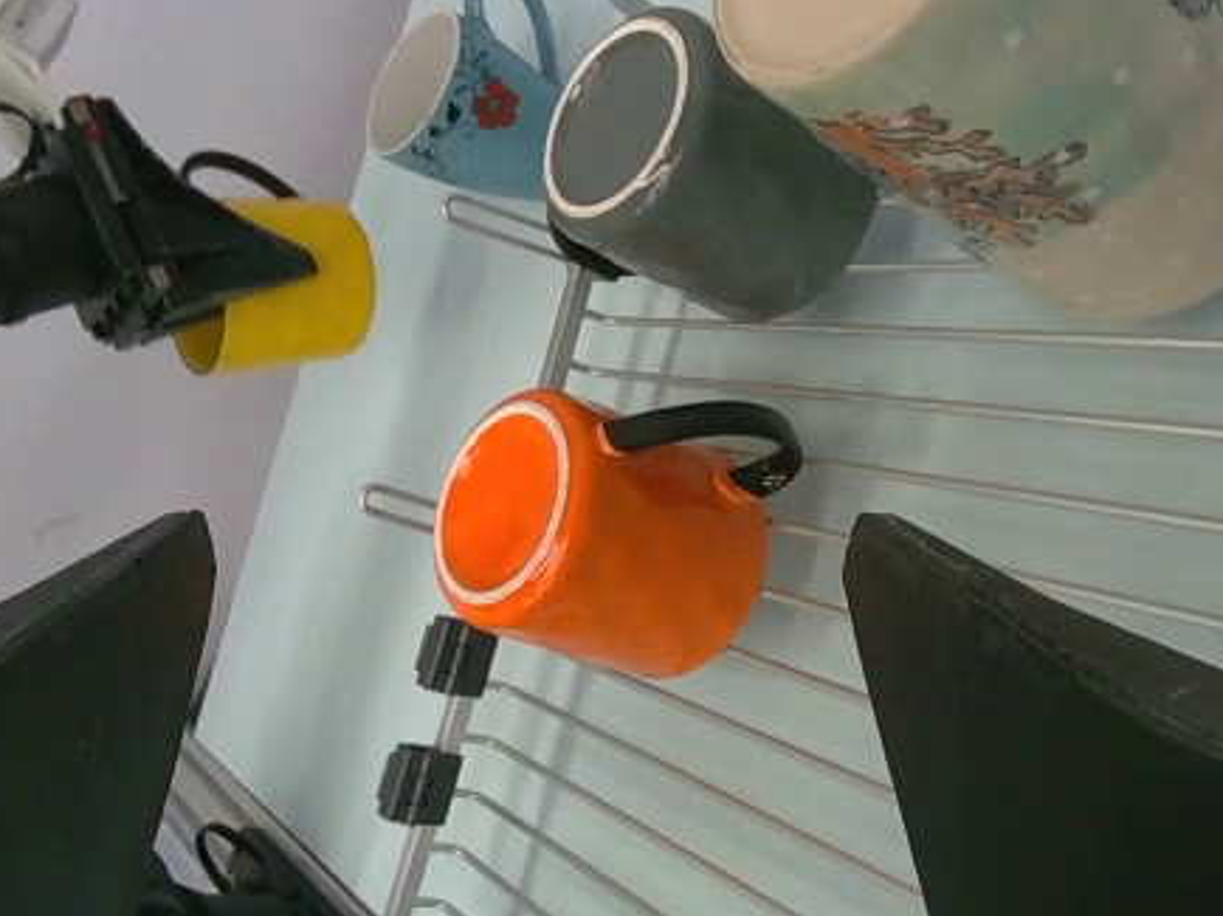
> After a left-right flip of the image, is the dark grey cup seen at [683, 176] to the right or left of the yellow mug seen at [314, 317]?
Left
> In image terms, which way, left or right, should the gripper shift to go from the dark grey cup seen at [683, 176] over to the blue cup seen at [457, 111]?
Left
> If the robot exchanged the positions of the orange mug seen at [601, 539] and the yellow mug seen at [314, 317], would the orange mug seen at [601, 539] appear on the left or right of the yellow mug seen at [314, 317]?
Left
